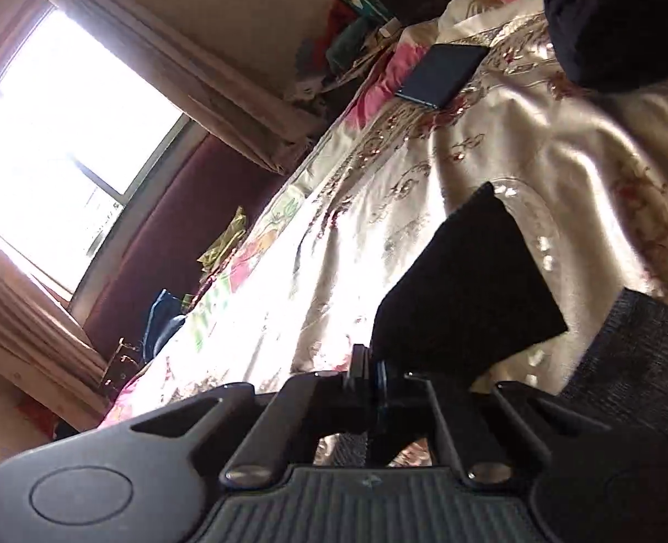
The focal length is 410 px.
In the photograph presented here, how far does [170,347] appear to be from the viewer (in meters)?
1.130

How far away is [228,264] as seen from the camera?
1138 millimetres

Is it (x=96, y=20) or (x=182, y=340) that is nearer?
(x=182, y=340)

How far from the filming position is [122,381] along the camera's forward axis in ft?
6.008

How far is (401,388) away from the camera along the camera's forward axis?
0.098m

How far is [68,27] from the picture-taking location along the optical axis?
68.48 inches

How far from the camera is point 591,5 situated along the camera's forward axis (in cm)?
27.6

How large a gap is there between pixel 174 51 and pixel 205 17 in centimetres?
24.2

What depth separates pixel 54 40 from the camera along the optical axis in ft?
5.714

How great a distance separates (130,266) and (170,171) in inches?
21.99

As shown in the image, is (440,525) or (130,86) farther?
(130,86)

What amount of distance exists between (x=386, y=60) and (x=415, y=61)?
0.969 ft

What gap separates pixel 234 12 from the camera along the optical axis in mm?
1778

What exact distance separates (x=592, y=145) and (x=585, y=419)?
340 millimetres

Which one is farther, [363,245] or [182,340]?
[182,340]

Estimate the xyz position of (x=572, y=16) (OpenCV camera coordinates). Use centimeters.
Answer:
(23.5, -25.8, 30.2)

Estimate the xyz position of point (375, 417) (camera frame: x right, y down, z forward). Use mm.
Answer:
(10, 36, 98)

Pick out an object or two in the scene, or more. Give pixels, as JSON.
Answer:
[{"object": "pants", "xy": [462, 283]}, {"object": "window", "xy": [54, 150]}]
